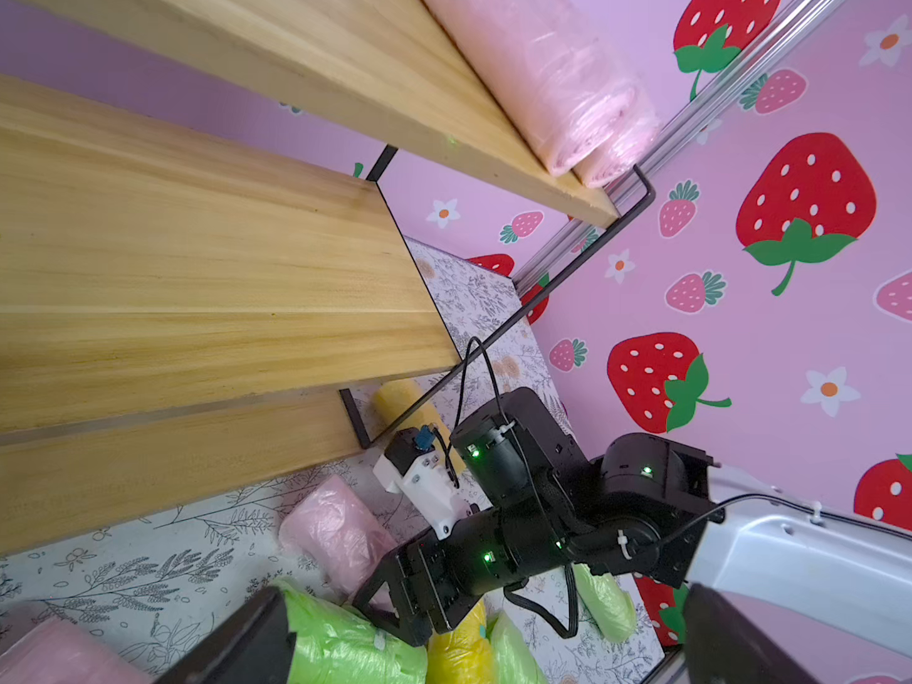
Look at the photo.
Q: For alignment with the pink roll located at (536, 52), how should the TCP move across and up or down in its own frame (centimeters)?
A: right by 1.9; up by 12.0
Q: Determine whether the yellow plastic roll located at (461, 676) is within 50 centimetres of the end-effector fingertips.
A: Yes.
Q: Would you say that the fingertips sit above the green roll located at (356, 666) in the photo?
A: Yes.
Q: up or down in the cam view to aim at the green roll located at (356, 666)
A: down
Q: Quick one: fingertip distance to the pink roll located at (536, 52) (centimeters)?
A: 20.6
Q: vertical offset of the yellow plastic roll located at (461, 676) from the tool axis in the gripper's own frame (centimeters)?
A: down by 30.4
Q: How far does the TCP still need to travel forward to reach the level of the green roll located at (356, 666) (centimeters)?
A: 11.9
